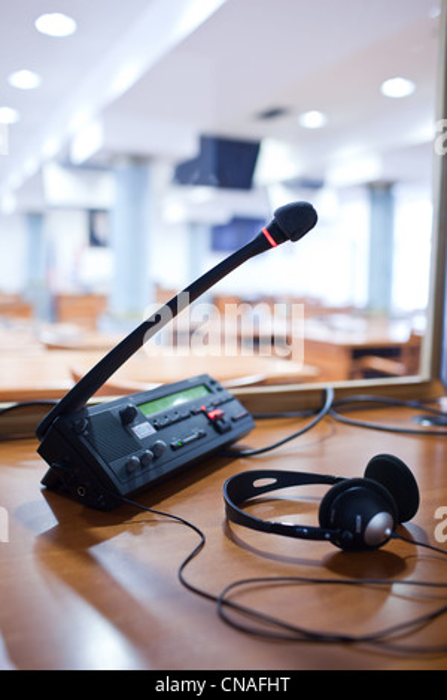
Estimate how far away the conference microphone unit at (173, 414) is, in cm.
55.5
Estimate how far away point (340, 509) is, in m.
0.473
